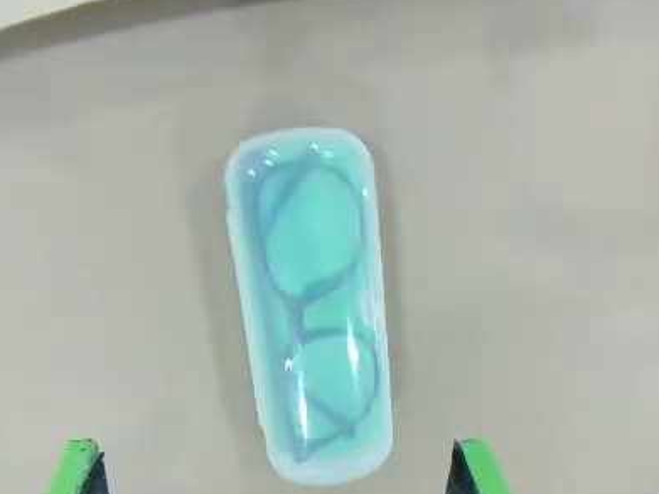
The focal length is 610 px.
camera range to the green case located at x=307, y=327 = 10 in
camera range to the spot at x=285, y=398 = 10 in
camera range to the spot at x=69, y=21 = 9 in
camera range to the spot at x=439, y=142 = 11 in
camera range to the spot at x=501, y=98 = 10 in
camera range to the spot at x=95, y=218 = 10 in
